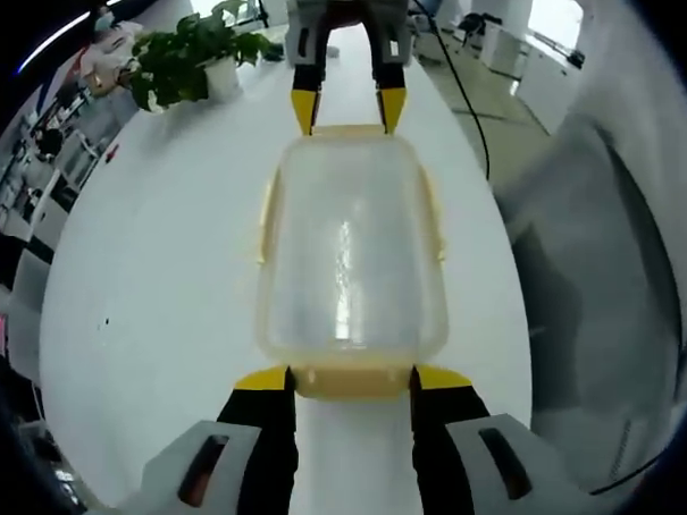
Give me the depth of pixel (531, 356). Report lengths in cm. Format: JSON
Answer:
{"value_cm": 21.0}
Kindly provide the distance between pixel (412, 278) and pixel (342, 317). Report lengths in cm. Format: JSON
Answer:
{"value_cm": 6.7}
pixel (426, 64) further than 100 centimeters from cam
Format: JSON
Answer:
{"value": true}
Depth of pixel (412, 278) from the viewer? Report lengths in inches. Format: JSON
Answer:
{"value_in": 7.7}
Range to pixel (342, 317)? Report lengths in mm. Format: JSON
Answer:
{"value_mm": 191}
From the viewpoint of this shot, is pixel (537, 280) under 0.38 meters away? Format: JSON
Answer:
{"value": true}
